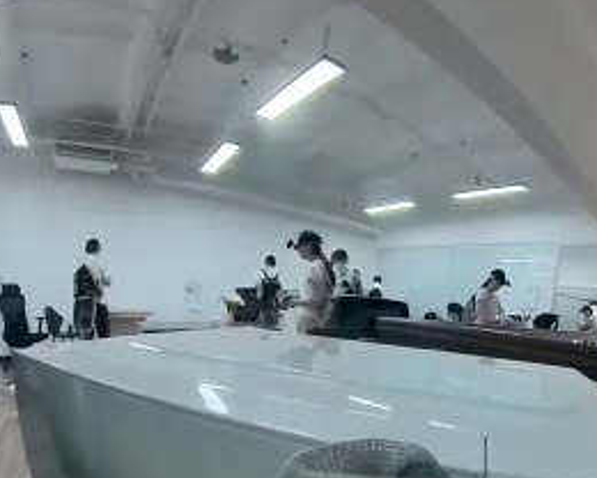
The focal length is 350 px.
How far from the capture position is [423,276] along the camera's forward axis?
588.9 centimetres

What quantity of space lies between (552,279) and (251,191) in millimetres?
5089

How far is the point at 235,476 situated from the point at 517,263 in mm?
5812

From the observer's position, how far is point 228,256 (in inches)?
248.87

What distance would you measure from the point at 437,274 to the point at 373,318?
4844 millimetres

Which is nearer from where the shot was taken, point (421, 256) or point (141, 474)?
point (141, 474)

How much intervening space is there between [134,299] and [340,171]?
157.99 inches

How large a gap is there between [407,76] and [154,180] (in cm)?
396.2

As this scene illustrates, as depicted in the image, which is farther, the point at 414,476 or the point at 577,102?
the point at 577,102

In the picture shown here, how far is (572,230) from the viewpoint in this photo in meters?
4.305

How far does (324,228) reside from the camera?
6827 millimetres

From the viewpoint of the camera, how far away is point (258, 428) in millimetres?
129

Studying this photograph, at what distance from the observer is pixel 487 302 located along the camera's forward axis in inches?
138.03

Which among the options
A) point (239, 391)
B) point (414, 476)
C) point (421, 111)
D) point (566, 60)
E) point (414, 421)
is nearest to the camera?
point (414, 476)

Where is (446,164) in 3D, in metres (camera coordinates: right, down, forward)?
(2.284, -1.328, 5.580)

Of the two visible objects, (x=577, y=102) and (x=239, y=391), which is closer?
(x=239, y=391)

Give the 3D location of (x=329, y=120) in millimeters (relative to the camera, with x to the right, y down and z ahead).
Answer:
(366, -1649, 5188)

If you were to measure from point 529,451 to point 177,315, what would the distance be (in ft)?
20.446

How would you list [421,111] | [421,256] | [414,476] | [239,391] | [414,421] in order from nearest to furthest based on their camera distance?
[414,476], [414,421], [239,391], [421,111], [421,256]

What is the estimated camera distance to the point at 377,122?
16.362ft

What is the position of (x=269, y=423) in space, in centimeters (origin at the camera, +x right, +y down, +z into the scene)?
(-1.5, 6.9, 12.8)

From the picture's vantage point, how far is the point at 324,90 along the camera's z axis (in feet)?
14.871

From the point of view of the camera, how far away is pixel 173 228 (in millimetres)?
6047
